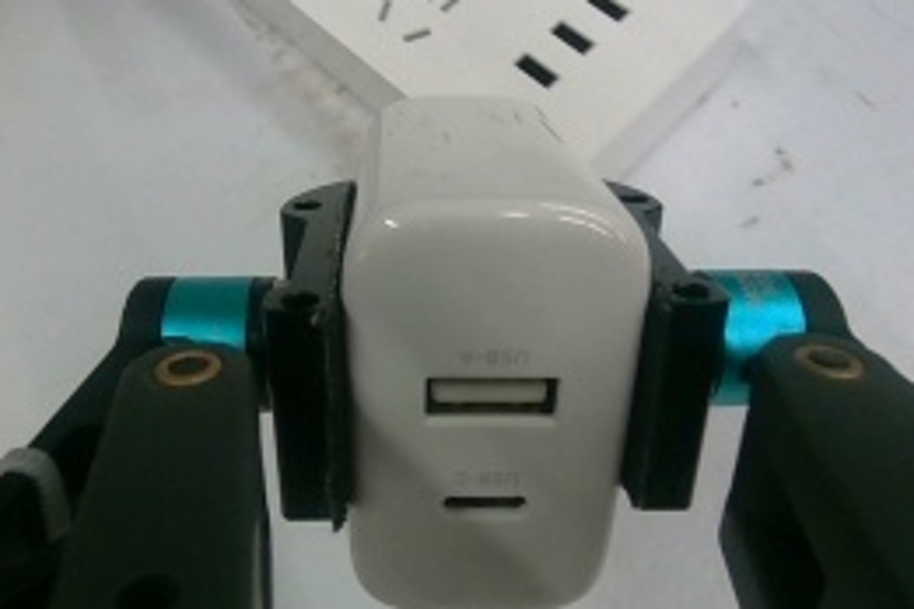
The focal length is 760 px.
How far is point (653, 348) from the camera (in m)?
0.085
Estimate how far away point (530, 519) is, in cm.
9.4
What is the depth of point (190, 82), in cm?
25.9
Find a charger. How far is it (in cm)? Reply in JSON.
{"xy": [485, 341], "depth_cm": 8.0}
